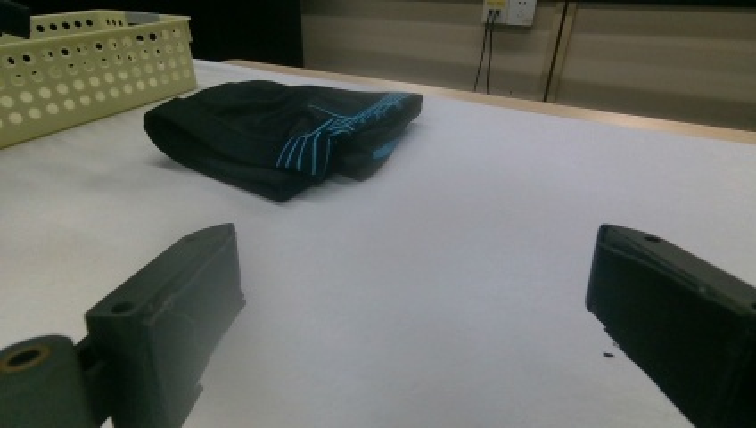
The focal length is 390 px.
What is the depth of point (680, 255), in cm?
7.4
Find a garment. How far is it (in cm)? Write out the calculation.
Pixel: (279, 134)
Edges: (145, 130), (392, 151)
Span in pixels = √((392 - 145)² + (151 - 130)²) = 248 px
Real span ≈ 19.8 cm
Distance from the camera = focal length · real span / span in pixels = 390 · 19.8 / 248 = 31.1 cm
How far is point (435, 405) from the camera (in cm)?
14.6
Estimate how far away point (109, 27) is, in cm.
53.0
